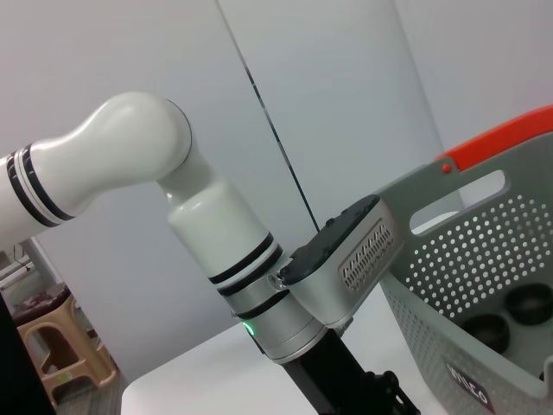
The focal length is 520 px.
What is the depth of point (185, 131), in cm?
36.7
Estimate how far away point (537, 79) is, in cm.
58.6
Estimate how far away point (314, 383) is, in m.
0.381
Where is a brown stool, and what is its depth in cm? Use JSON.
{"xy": [48, 315], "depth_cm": 221.3}
